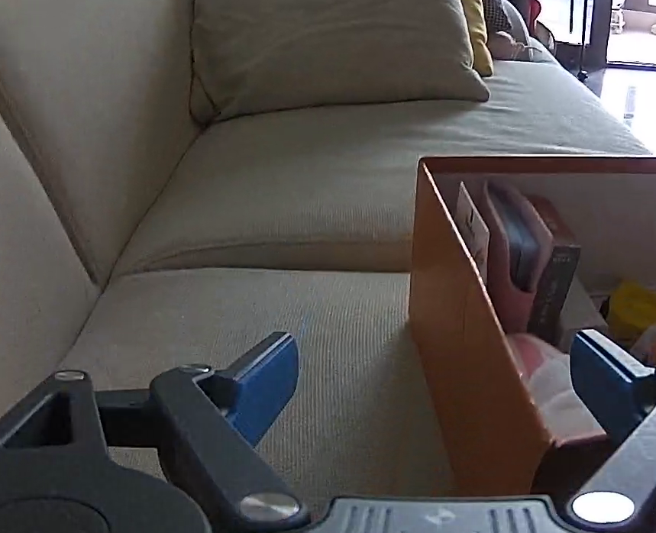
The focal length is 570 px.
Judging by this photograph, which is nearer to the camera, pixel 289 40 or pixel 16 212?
pixel 16 212

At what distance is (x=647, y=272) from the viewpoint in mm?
392

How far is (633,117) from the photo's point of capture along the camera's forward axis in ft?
6.317

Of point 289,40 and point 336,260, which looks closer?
point 336,260

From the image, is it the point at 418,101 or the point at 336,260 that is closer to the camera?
the point at 336,260

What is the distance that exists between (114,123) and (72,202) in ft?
0.426

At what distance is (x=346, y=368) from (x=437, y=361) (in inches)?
2.87

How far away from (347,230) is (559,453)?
0.351m

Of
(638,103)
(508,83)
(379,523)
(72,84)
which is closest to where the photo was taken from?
(379,523)

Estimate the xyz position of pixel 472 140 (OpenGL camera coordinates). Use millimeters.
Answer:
(168, 147, -640)

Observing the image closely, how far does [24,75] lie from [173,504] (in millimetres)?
520

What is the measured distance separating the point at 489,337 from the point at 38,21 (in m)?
0.527

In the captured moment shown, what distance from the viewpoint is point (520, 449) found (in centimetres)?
18.8

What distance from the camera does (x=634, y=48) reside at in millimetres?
2608

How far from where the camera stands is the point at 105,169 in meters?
0.566

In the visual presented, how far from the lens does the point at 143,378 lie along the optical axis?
373 mm

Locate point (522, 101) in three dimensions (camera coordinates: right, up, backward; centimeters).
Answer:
(27.9, 24.0, -76.6)

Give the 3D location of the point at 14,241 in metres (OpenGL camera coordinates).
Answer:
(-0.258, 0.013, -0.414)

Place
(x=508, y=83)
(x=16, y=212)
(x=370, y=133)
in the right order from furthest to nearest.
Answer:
(x=508, y=83), (x=370, y=133), (x=16, y=212)

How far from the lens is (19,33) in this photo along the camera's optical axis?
18.17 inches

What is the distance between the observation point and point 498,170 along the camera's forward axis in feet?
1.105

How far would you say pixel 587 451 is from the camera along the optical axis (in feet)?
0.537

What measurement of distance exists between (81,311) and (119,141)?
8.26 inches
